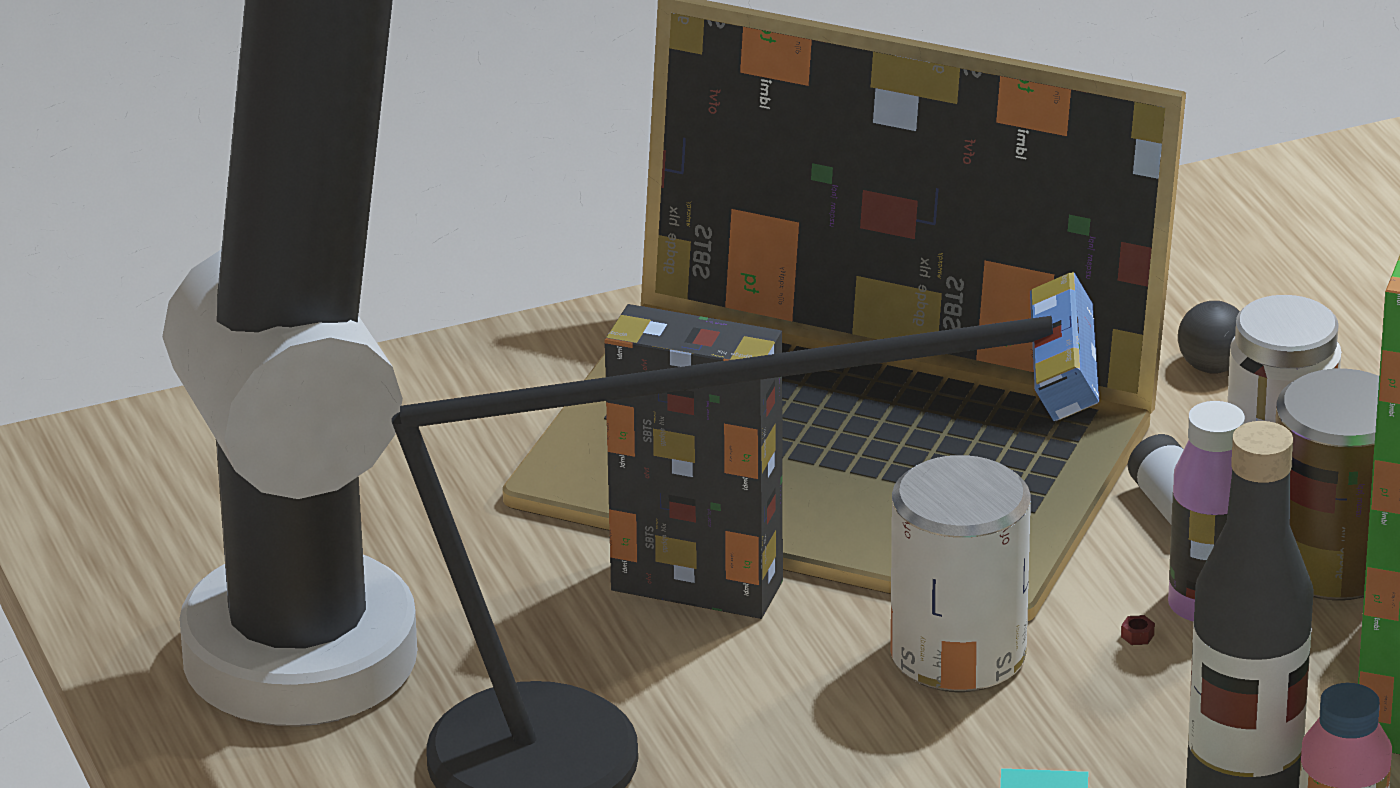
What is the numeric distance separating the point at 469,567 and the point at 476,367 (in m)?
0.408

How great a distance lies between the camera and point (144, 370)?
469.9 centimetres

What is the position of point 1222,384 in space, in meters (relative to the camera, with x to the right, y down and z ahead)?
(0.306, -0.006, 3.168)

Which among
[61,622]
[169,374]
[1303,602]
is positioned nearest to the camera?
[1303,602]

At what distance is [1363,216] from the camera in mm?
3321

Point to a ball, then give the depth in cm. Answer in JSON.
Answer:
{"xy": [1208, 335], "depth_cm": 315.0}

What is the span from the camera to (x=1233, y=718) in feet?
9.095

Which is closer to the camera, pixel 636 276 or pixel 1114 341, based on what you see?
pixel 1114 341

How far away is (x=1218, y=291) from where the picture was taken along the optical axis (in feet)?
10.668

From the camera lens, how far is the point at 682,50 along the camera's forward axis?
3.154 meters

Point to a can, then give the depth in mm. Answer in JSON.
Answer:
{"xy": [1331, 475], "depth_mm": 2937}

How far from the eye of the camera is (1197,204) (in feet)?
10.940

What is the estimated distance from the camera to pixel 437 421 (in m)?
2.744

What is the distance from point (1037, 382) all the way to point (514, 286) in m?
2.156

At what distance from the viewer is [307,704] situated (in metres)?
2.890

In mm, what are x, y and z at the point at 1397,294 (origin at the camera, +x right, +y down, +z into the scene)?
(350, -50, 2716)

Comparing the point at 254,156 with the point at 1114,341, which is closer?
the point at 254,156

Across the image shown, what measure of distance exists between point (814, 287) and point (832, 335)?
0.102ft

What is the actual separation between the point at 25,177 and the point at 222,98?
22.0cm
